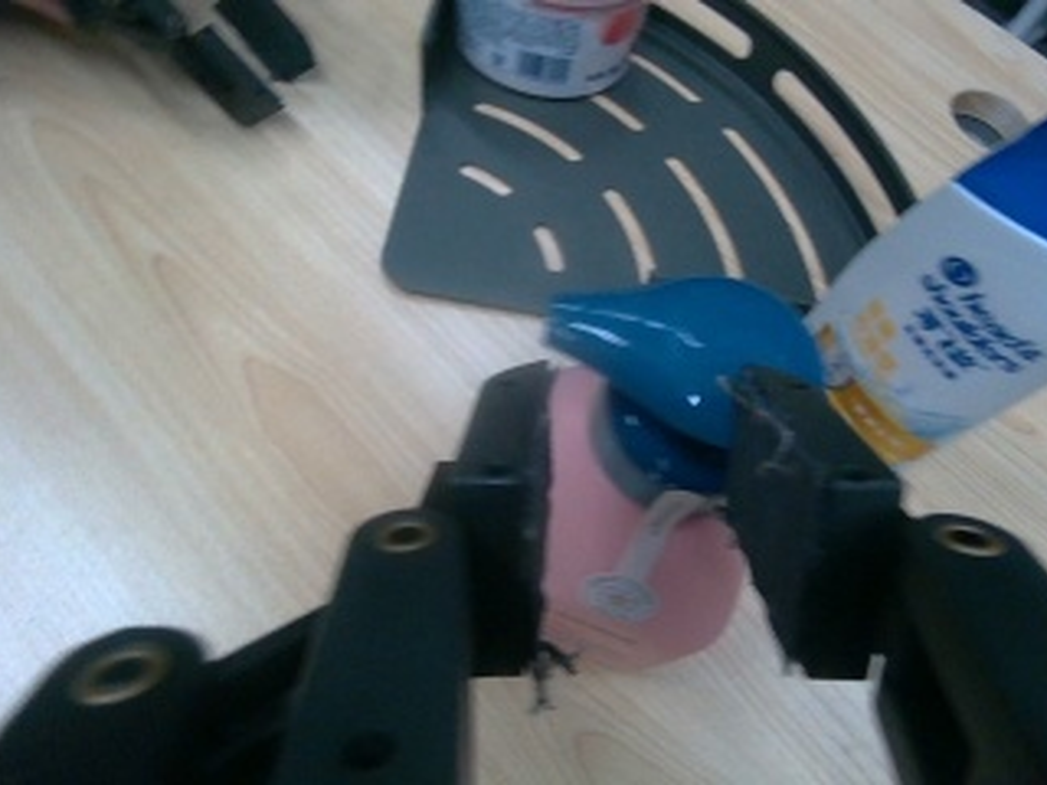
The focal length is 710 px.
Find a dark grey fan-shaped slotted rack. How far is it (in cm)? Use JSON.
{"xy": [665, 178], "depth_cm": 33.3}
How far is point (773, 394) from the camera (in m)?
0.092
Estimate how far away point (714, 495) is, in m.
0.132
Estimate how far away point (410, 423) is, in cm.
25.9
